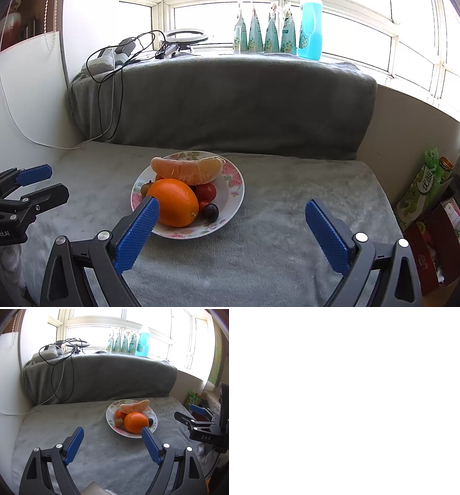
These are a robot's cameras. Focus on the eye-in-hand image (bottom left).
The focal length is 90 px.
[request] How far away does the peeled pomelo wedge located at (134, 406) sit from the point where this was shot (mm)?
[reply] Its depth is about 278 mm.
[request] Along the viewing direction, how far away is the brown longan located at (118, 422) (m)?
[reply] 0.251 m, roughly.
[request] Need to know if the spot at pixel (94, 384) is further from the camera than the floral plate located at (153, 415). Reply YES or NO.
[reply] YES
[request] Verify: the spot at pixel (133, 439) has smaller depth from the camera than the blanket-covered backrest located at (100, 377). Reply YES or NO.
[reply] YES
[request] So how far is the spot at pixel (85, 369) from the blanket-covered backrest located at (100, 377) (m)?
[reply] approx 0.069 m
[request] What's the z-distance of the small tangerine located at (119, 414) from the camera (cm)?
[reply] It's about 27.7 cm away.
